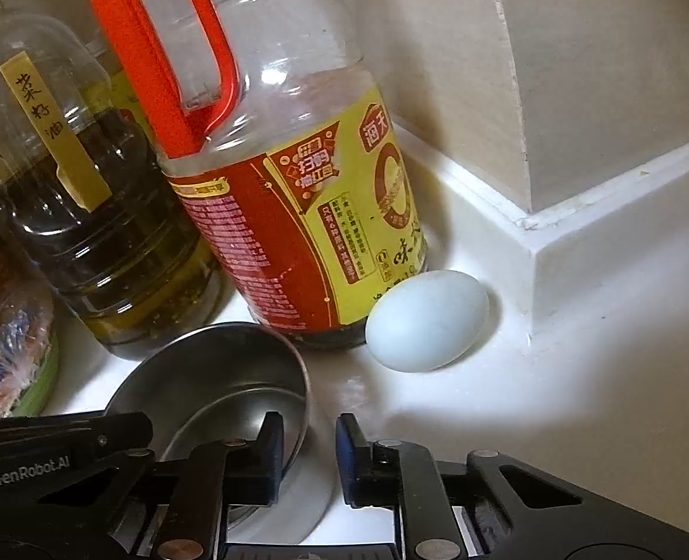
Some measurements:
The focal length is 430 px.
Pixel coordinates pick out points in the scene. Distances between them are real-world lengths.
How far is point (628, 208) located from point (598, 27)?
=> 89 mm
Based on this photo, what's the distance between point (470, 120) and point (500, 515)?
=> 181 mm
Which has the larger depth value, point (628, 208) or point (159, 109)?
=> point (628, 208)
